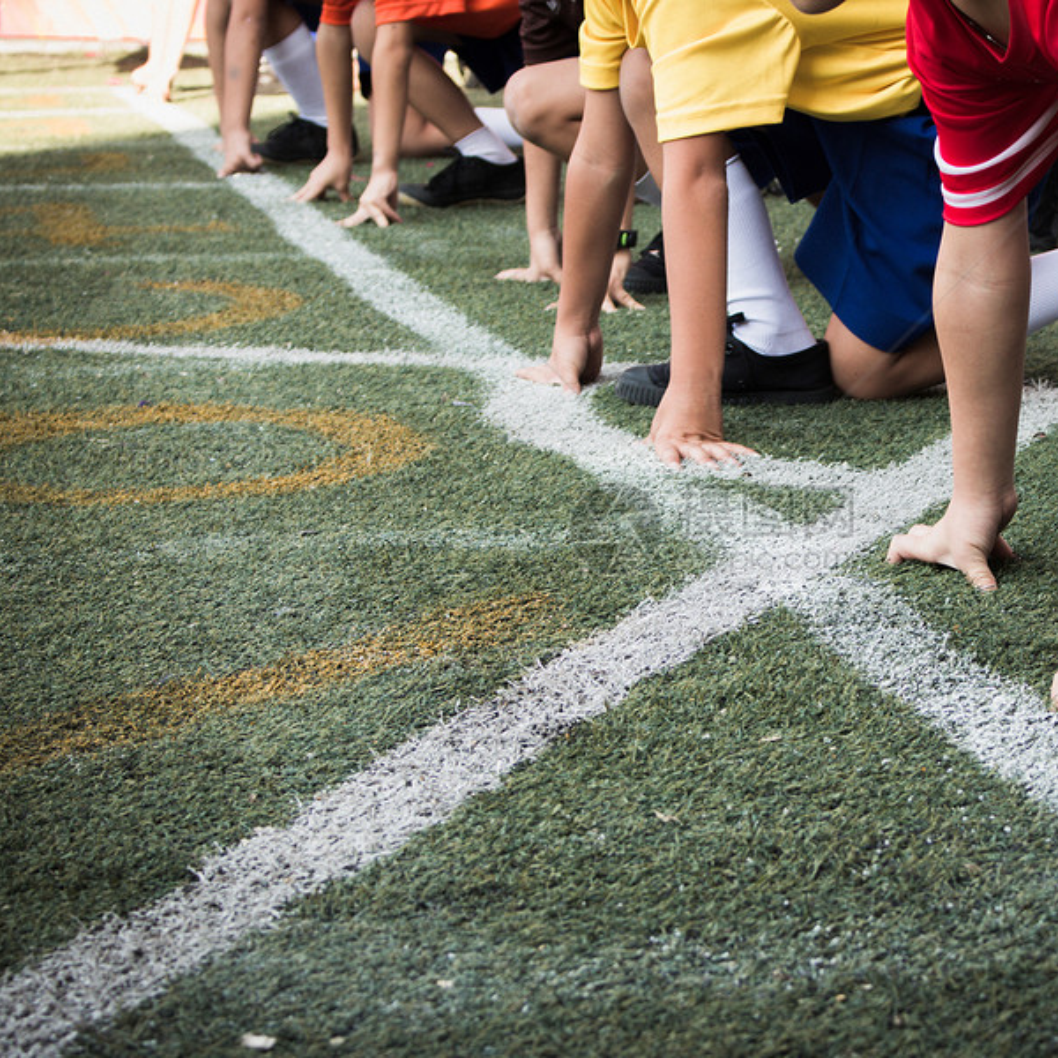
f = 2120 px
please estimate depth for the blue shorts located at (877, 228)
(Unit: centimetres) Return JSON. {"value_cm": 213}
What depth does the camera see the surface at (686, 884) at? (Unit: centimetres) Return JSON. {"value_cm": 129}
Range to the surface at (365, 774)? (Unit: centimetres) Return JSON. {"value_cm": 140}
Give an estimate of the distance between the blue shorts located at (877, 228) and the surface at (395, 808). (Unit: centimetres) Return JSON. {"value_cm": 98}
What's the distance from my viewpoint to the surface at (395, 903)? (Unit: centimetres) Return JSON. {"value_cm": 128}
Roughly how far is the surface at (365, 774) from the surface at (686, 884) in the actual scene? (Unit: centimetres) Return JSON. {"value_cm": 25}
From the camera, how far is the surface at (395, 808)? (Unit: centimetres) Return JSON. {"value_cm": 137}
